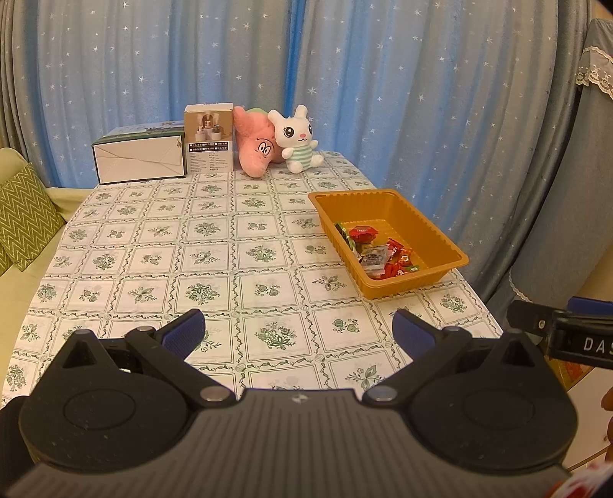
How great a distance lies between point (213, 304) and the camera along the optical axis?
41.0 centimetres

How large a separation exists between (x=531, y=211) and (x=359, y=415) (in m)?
1.456

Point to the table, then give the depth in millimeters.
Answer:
(215, 245), 523 millimeters

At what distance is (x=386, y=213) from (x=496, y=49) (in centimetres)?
88.9

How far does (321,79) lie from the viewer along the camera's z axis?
849 millimetres

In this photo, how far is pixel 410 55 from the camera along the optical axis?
32.17 inches

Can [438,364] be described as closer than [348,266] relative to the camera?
Yes

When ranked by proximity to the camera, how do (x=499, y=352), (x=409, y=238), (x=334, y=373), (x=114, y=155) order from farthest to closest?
(x=114, y=155), (x=409, y=238), (x=334, y=373), (x=499, y=352)

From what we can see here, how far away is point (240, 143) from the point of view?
0.780 m

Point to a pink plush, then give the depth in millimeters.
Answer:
[255, 144], 767 millimeters

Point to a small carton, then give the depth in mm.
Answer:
[209,138], 721 mm

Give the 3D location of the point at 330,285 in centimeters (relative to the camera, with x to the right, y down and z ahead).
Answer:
(5.0, 7.0, 46.5)

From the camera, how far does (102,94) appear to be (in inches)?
34.25

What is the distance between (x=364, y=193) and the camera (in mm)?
610

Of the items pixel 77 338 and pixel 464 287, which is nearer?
pixel 77 338

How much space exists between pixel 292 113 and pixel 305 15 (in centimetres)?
35.8

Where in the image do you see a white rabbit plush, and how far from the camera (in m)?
(297, 138), 0.754 m

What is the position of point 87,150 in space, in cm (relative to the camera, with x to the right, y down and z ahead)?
(-99.8, -43.2, 102.7)

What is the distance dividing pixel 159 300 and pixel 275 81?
2.537ft

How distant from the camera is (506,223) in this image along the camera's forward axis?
1.099m

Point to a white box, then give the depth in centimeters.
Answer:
[139, 160], 68.0 centimeters

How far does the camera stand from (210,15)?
2.382 feet
